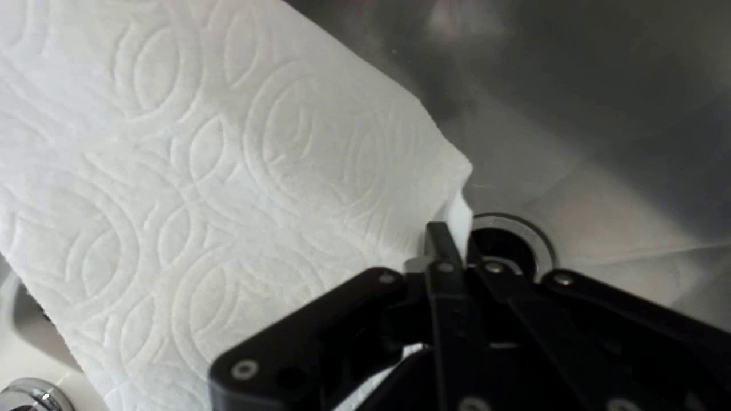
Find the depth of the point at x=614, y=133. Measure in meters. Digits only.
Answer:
0.310
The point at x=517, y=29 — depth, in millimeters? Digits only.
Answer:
297
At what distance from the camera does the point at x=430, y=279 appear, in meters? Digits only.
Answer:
0.120
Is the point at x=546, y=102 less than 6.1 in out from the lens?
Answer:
No
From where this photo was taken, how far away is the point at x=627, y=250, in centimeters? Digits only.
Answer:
33.7
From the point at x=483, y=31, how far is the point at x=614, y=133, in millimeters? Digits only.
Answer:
123
